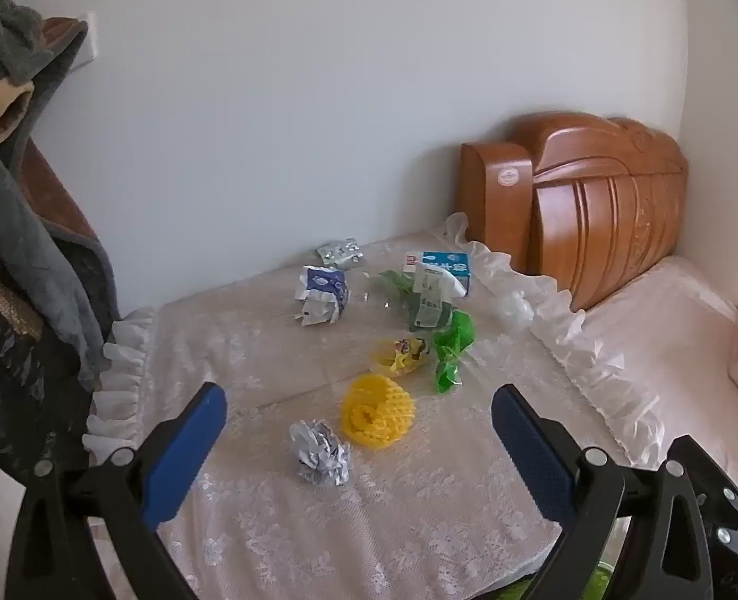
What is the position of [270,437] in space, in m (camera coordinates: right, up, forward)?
(-0.114, -0.161, 0.346)

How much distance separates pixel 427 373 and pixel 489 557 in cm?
23.9

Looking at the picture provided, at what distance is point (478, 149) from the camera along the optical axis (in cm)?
53.8

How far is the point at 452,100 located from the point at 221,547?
778 millimetres

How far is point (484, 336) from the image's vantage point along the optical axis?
1.454ft

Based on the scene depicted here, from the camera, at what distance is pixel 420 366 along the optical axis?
414 millimetres

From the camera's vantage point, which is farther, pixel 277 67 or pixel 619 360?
pixel 277 67

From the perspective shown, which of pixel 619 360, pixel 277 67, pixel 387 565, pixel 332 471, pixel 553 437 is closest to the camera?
pixel 553 437

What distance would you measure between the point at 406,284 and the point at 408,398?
188 millimetres

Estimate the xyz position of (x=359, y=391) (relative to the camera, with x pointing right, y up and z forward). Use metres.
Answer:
(-0.010, -0.100, 0.348)

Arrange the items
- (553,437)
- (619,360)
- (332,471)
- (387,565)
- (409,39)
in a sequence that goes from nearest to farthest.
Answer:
1. (553,437)
2. (387,565)
3. (332,471)
4. (619,360)
5. (409,39)

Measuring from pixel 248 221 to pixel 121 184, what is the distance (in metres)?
0.249

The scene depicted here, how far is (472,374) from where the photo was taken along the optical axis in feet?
1.304

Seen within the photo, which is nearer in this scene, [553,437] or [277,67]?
[553,437]

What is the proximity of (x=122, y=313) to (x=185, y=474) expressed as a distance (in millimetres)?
633

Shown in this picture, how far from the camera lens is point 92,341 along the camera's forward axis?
39.1 cm

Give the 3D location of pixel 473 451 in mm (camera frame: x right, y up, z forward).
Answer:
(115, -166, 319)

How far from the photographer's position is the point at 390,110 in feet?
1.702

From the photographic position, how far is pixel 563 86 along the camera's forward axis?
584mm

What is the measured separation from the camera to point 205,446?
0.088 m

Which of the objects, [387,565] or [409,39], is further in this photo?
[409,39]

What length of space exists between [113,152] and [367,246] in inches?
20.42

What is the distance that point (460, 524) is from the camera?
0.261 meters
